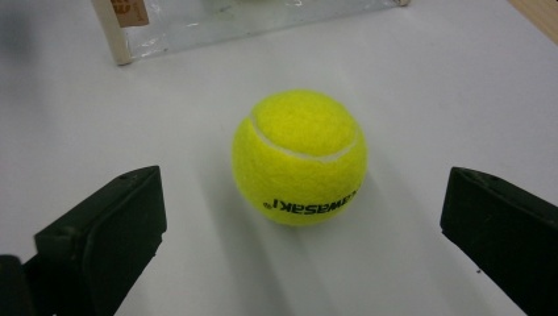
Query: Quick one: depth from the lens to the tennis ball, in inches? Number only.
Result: 4.5
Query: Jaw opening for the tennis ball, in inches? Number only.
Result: 2.4
